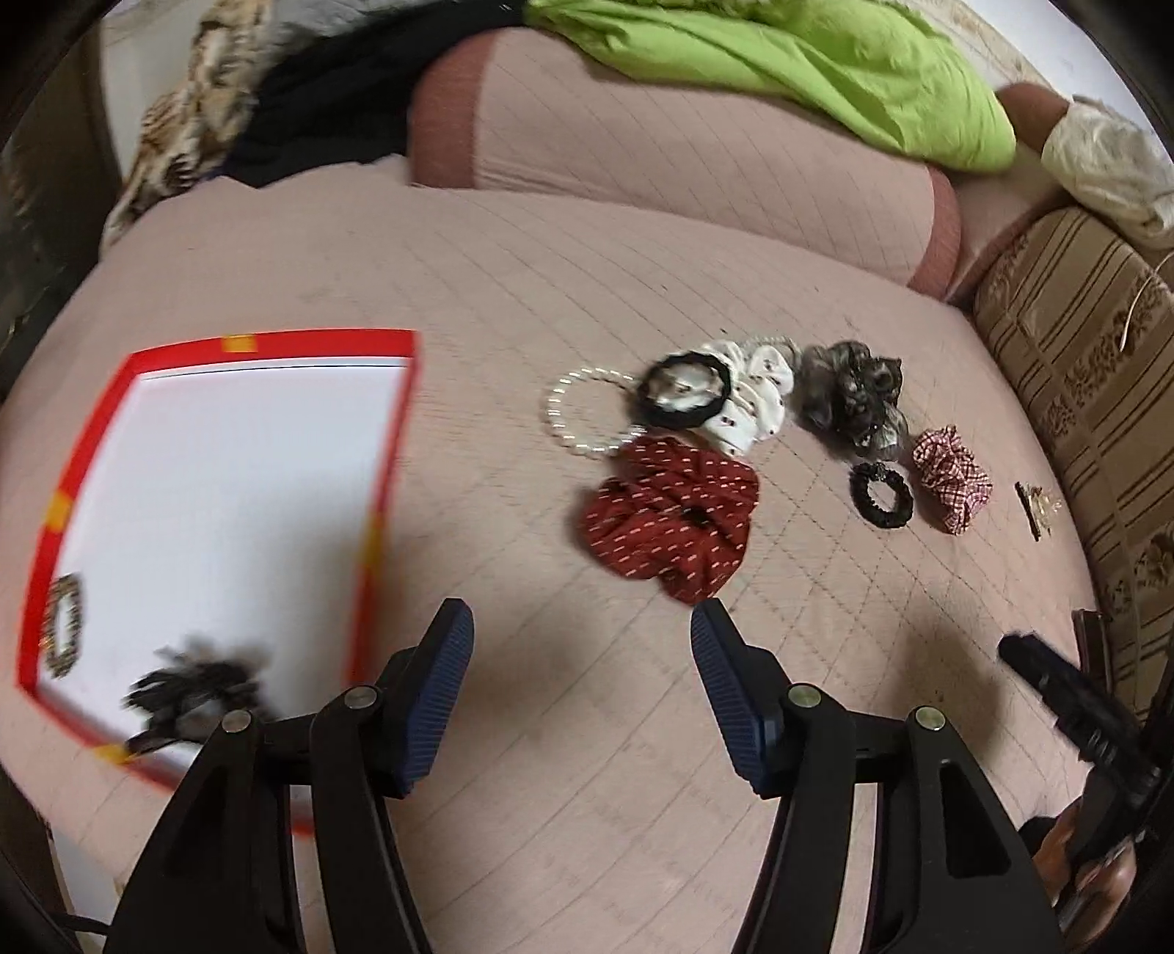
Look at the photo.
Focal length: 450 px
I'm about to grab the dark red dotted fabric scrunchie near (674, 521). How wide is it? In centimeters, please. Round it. Around 8 centimeters across.
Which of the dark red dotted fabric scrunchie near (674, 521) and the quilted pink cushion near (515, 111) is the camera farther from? The quilted pink cushion sits farther back.
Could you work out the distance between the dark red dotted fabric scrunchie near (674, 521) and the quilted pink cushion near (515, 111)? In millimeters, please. Best guess: 487 millimeters.
